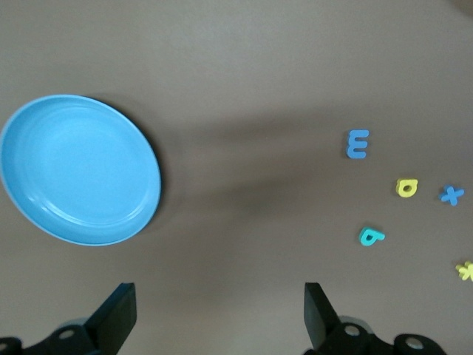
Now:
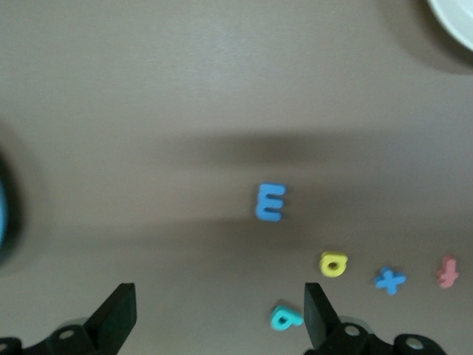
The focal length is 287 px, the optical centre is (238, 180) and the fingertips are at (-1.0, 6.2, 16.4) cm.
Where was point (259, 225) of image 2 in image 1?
[349, 163]
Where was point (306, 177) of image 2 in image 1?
[384, 121]
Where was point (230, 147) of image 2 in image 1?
[324, 105]
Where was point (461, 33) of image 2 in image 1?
out of view
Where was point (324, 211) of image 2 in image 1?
[399, 145]
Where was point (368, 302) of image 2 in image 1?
[435, 215]
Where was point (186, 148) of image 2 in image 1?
[285, 116]
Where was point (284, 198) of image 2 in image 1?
[368, 139]
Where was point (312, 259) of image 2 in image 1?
[390, 186]
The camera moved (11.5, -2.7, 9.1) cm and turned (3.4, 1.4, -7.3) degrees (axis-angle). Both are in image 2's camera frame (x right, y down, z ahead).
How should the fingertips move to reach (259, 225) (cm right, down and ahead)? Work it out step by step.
Match in image 1: (349, 163)
Lens distortion: small
With the camera's turn undone = (349, 163) rotated by (-3.4, -1.4, 7.3) degrees = (341, 194)
Parallax in x = 341 - 259 = 82 px
Pixels from centre = 341 - 238 = 103 px
Depth = (focal length · move right - pixels from centre · move ahead) / parallax = (287 · 11.5 - 103 · 9.1) / 82 = (3300.5 - 937.3) / 82 = 2363.2 / 82 = 28.8 cm
Right of the camera = (x - centre x) · depth / focal length = (259 - 238) · 28.8 / 287 = 2.1 cm
Down from the camera = (y - centre y) · depth / focal length = (225 - 180) · 28.8 / 287 = 4.5 cm
Offset = (right, down, depth) - fingertips = (2.1, 4.5, 28.8) - (-1.0, 6.2, 16.4) = (3.1, -1.7, 12.4) cm
Is that point where the fingertips would close? no
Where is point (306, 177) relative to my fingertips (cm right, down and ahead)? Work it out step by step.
Match in image 1: (384, 121)
Lens distortion: small
With the camera's turn undone = (384, 121) rotated by (-3.4, -1.4, 7.3) degrees = (379, 157)
Parallax in x = 379 - 306 = 73 px
Pixels from centre = 379 - 238 = 141 px
Depth = (focal length · move right - pixels from centre · move ahead) / parallax = (287 · 11.5 - 141 · 9.1) / 73 = (3300.5 - 1283.1) / 73 = 2017.4 / 73 = 27.6 cm
Right of the camera = (x - centre x) · depth / focal length = (306 - 238) · 27.6 / 287 = 6.5 cm
Down from the camera = (y - centre y) · depth / focal length = (177 - 180) · 27.6 / 287 = -0.3 cm
Offset = (right, down, depth) - fingertips = (6.5, -0.3, 27.6) - (-1.0, 6.2, 16.4) = (7.5, -6.5, 11.2) cm
Is that point where the fingertips would close? no
